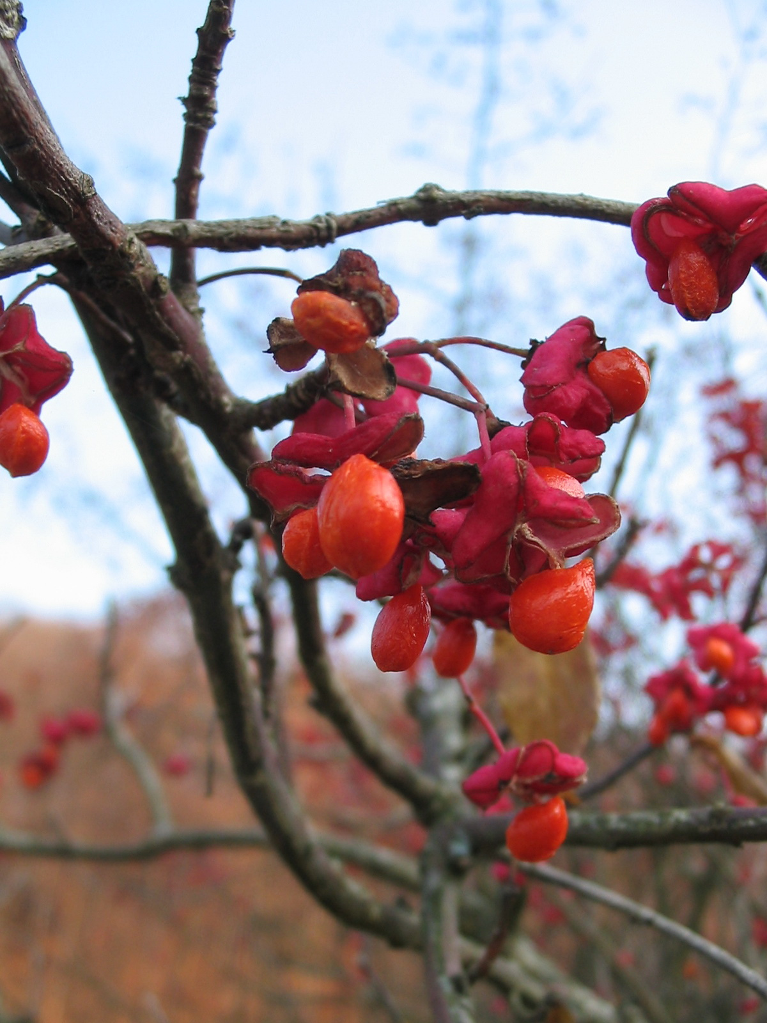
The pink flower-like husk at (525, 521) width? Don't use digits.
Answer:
One centimetre
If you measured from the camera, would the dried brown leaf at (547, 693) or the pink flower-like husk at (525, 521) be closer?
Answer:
The pink flower-like husk
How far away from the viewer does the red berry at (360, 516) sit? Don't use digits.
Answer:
Seven centimetres
